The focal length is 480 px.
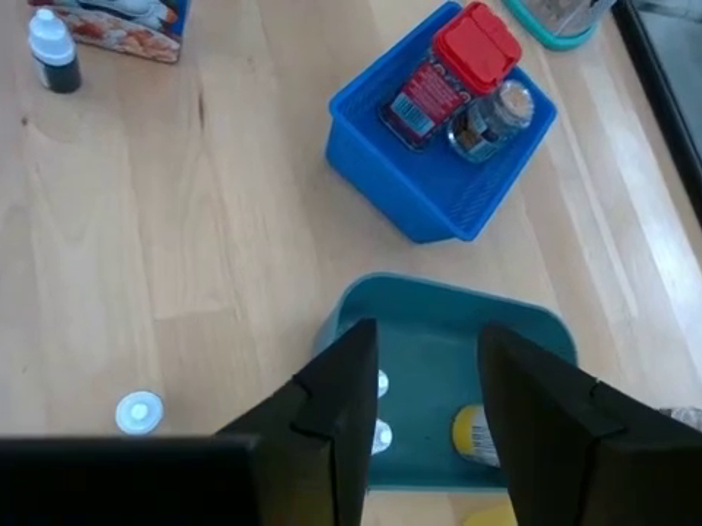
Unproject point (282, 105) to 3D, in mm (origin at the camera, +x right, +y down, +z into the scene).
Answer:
(-44, -104, 319)

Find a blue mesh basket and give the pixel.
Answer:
(413, 206)

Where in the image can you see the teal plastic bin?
[530, 329]

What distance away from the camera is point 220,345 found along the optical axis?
0.848 feet

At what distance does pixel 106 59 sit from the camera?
0.927ft

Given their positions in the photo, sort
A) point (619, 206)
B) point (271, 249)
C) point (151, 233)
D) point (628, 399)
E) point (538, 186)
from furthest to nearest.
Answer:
point (619, 206) → point (538, 186) → point (271, 249) → point (151, 233) → point (628, 399)

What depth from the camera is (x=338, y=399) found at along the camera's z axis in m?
0.068

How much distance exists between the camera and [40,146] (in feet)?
0.838

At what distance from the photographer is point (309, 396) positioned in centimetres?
7.0

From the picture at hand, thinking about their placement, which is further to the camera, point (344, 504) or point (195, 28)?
point (195, 28)

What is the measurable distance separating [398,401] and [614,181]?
0.316 meters

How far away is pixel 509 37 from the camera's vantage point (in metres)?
0.299

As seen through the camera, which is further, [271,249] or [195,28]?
[195,28]

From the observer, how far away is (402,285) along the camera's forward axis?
251mm

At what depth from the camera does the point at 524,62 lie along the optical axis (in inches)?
17.18

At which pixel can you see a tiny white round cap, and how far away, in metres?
[139,414], 0.198 metres

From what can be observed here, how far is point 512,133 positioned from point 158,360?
267mm

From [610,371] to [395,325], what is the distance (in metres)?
0.196

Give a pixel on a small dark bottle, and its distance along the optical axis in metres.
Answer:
(56, 57), 0.243 metres

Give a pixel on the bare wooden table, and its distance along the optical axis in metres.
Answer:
(144, 249), 0.259 metres

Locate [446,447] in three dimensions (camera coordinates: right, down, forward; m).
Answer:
(0.059, 0.113, 0.285)

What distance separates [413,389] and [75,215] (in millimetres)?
208
